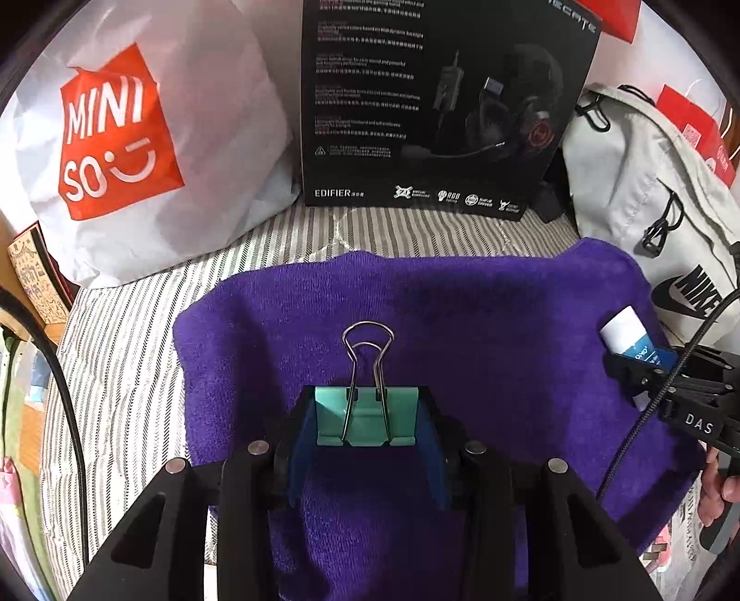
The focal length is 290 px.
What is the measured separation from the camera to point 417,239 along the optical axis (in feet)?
0.697

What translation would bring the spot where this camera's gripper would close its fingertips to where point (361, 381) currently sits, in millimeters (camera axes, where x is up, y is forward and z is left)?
(4, 12, 2)

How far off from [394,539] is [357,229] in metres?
0.206

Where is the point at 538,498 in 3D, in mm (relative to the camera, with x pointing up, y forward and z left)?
(-48, 56, -47)

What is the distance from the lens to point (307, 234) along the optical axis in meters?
0.206

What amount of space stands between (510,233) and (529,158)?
0.077 meters

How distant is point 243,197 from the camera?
0.548 ft

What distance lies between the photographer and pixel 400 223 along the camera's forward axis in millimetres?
222

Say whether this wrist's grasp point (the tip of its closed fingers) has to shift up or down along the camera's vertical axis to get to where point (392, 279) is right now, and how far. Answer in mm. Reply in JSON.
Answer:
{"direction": "up", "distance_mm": 57}

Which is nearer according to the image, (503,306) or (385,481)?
(385,481)

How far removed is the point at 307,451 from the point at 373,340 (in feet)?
0.246

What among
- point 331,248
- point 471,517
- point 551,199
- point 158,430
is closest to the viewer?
point 471,517

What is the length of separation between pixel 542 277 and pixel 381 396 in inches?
5.41

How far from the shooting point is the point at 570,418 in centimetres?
13.7

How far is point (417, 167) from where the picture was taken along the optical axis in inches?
7.66

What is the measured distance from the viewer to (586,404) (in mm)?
142

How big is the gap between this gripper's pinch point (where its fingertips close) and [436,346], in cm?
5.2

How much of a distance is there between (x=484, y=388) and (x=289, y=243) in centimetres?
16.5

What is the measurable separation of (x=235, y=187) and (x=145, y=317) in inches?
4.35

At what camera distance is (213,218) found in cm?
15.6

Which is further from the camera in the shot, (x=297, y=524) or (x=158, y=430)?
(x=158, y=430)

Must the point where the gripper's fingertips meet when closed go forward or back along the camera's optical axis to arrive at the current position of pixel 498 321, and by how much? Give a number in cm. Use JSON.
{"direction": "forward", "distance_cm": 3.6}

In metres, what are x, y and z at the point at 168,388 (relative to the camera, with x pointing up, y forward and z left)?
(-0.040, 0.136, 0.117)

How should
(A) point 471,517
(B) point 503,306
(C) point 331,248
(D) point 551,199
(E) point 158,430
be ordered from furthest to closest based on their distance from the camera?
(D) point 551,199, (C) point 331,248, (B) point 503,306, (E) point 158,430, (A) point 471,517

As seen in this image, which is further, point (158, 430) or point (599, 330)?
point (599, 330)

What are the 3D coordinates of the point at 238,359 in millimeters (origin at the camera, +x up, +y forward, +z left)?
(-17, 117, 57)

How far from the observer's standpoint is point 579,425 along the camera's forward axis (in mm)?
135
